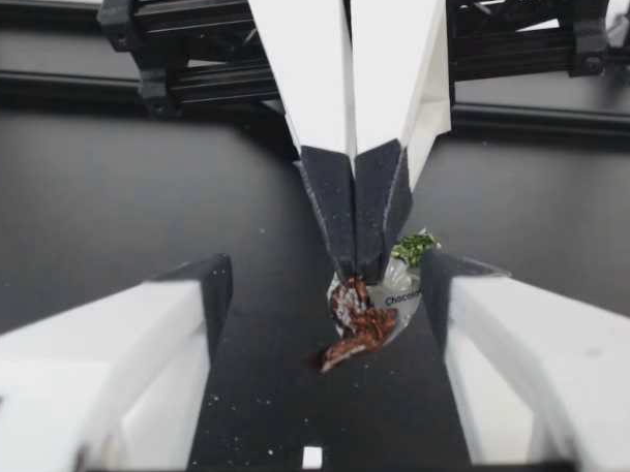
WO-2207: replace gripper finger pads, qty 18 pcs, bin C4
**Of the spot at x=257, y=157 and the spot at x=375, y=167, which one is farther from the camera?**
the spot at x=257, y=157

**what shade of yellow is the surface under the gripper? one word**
Black

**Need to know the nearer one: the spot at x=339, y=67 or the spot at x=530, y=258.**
the spot at x=339, y=67

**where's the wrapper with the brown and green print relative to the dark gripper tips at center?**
just below the tips

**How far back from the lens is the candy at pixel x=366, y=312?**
around 0.162 m

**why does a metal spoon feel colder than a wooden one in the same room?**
Metal conducts heat away from your hand faster than wood does.

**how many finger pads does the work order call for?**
18 pcs

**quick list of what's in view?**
gripper fingers, a printed wrapper, dark surface, black rails

